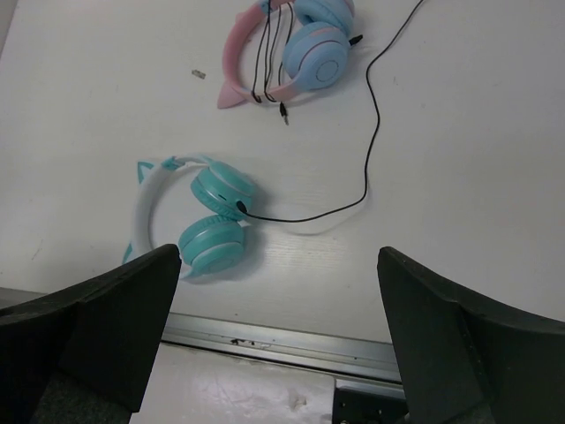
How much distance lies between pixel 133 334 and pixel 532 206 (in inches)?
16.68

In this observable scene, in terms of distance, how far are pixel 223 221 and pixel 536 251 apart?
1.169 ft

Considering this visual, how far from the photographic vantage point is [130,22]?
663mm

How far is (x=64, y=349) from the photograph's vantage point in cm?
7.5

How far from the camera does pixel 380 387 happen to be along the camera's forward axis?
1.267 ft

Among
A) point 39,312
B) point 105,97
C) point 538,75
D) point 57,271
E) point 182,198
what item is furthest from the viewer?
point 105,97

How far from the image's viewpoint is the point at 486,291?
1.238 feet

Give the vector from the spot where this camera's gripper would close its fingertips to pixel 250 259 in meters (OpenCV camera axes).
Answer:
(-0.049, 0.049, 0.324)

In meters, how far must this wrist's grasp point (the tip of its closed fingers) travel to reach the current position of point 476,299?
0.081

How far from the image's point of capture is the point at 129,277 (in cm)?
10.4

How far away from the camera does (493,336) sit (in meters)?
0.065

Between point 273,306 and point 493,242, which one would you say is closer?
point 493,242

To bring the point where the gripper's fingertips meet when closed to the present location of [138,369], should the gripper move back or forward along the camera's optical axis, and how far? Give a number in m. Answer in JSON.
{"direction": "back", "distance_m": 0.038}

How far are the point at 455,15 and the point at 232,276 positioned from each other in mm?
464

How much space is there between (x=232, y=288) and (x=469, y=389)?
0.421m

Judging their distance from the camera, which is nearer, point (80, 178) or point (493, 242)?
point (493, 242)

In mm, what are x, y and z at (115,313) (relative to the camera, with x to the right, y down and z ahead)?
(-49, 29, 96)

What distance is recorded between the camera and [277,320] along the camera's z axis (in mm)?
443

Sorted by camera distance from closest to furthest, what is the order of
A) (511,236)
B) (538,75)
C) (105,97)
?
(511,236) → (538,75) → (105,97)

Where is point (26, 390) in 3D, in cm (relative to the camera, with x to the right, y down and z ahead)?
(-5.1, 3.5, 6.6)

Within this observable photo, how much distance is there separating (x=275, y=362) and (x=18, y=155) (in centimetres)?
64.5

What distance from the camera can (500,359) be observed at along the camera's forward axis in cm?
6.2

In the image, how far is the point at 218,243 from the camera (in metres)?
0.425

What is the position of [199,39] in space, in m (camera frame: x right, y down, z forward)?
(-0.156, -0.294, 0.595)

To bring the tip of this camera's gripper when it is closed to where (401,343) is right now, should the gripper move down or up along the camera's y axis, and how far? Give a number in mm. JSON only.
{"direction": "down", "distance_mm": 27}

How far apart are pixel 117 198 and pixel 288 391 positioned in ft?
1.319

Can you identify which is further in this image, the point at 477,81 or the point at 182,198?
the point at 182,198
